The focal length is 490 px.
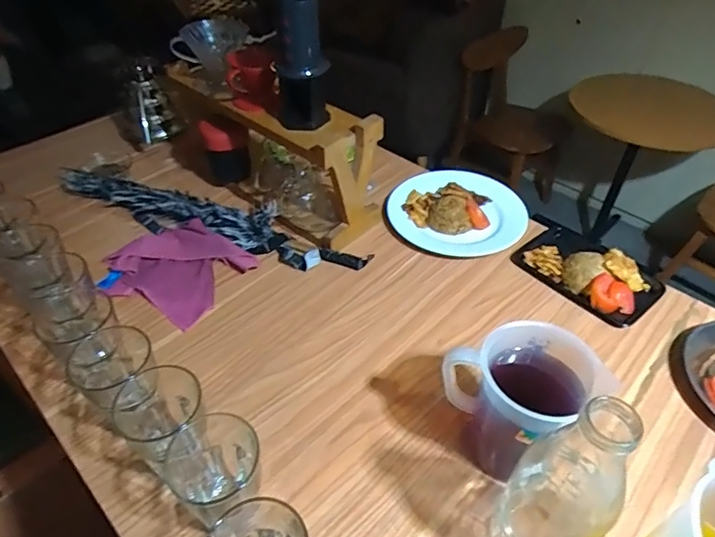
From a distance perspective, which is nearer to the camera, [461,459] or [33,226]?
[461,459]

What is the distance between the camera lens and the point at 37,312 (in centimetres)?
64.9

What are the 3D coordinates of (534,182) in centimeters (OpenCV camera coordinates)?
(100.3, -48.7, 275.7)

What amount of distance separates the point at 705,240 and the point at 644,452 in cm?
171.2

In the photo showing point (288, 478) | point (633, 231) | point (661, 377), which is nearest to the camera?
point (288, 478)

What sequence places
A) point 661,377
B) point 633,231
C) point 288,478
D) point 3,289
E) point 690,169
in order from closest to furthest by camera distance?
point 288,478, point 661,377, point 3,289, point 690,169, point 633,231

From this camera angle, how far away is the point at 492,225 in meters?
0.90

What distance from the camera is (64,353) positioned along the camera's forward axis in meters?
0.56

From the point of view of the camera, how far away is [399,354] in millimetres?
705

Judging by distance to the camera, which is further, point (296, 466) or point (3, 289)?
point (3, 289)

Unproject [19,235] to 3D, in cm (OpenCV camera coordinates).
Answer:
(-51.5, -5.0, 74.2)

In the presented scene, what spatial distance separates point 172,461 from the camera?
1.710 ft

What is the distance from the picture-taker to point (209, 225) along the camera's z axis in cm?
87.7

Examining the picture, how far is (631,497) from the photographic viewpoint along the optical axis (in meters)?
0.56

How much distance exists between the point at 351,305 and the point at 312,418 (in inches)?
7.95

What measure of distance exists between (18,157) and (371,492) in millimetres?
1024

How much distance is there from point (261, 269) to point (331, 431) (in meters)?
0.32

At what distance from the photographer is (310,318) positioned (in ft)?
2.47

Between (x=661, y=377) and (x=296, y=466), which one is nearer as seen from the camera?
(x=296, y=466)

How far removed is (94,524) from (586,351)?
1356 mm

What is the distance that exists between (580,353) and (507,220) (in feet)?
1.45

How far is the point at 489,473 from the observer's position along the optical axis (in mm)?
576

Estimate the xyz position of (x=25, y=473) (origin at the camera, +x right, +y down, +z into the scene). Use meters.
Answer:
(-0.713, 0.439, 1.045)
